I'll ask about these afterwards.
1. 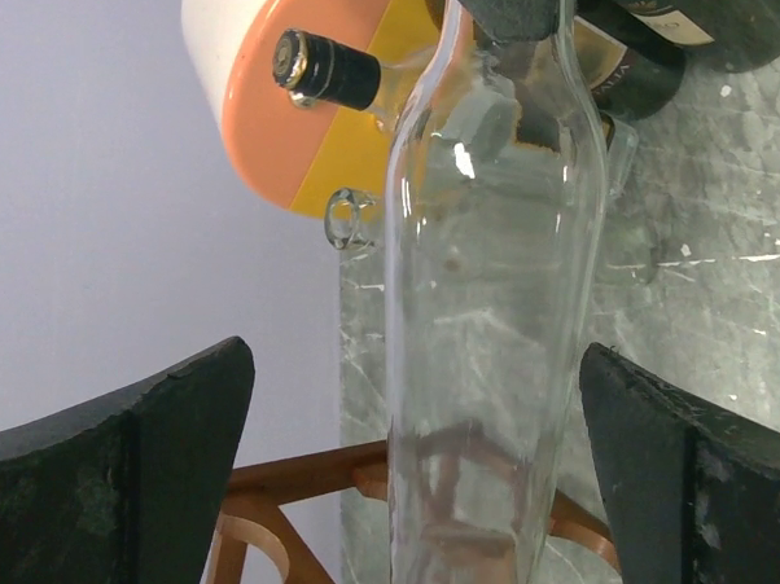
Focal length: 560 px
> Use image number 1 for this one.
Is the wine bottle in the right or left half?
Right
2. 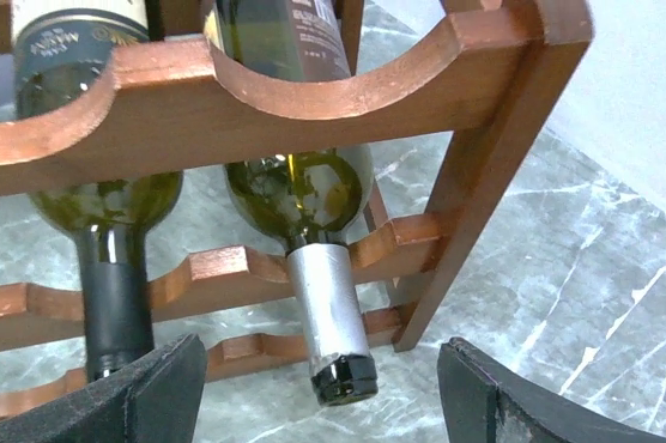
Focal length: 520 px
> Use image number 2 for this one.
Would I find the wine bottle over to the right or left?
Left
